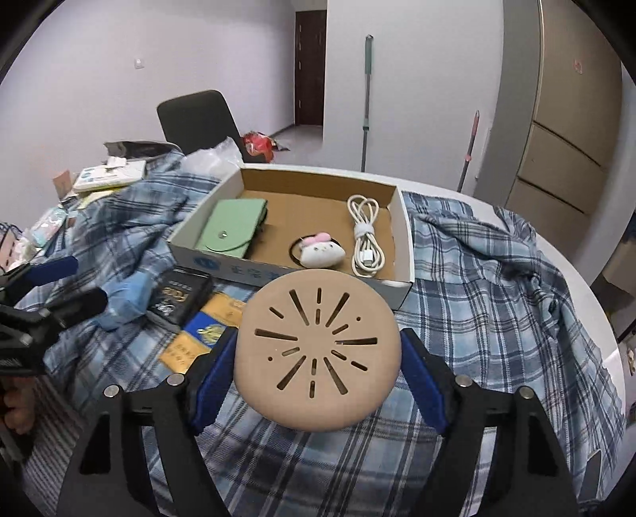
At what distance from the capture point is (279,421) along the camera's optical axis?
0.282 feet

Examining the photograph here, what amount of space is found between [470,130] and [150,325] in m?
1.48

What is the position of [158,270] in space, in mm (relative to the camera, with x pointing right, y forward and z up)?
(-172, 225, -5)

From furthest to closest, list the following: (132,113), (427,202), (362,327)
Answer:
(132,113), (427,202), (362,327)

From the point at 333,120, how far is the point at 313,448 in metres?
1.43

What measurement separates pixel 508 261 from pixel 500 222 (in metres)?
0.18

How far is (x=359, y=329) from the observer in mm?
107

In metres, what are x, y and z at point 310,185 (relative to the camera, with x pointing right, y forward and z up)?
(-0.009, 0.340, 0.116)

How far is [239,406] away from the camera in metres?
0.15

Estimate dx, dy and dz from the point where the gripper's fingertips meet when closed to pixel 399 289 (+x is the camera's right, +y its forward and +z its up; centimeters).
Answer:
(6.8, 6.7, 1.6)

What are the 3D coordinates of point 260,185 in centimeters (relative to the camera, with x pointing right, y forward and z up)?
(-8.5, 35.3, 12.2)

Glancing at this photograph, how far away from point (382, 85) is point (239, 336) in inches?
53.75

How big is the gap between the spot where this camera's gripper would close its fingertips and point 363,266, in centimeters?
12.8

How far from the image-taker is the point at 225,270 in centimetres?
22.1

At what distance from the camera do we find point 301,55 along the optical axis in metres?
2.79

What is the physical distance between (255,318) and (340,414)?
0.06 m

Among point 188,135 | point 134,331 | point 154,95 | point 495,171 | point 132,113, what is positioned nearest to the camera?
point 134,331

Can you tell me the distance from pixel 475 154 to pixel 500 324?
1.29 metres

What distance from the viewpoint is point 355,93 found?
41.67 inches

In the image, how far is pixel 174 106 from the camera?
2.331 feet

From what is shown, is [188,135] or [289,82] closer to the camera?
[188,135]

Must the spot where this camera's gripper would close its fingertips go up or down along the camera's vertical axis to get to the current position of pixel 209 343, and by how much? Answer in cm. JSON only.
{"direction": "down", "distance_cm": 2.3}

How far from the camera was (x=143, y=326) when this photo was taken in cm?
19.0

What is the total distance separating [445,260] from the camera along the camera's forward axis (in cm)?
27.0

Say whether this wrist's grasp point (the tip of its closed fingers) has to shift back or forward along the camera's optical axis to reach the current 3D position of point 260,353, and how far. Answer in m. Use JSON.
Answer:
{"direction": "back", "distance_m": 0.030}

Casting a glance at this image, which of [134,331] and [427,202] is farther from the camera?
[427,202]

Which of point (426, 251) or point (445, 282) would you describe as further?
point (426, 251)
